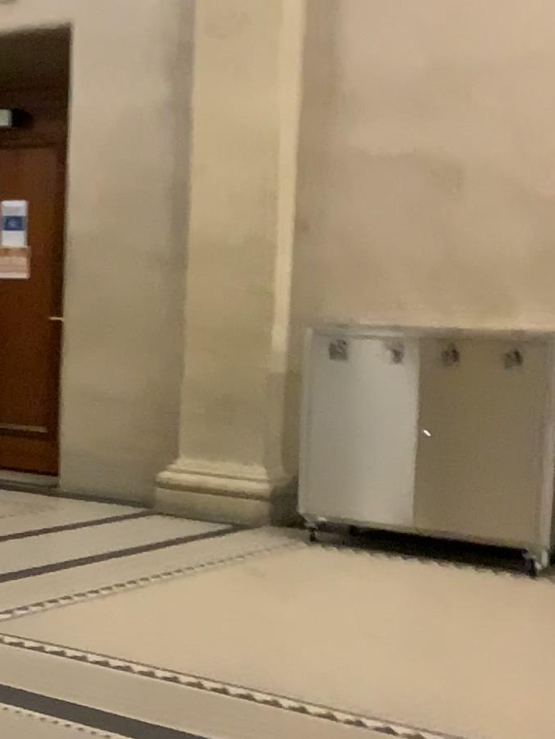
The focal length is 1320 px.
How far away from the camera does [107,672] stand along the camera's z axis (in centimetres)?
361

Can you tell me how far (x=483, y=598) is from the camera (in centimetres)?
494

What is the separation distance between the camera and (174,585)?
475cm

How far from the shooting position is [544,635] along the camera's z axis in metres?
4.43
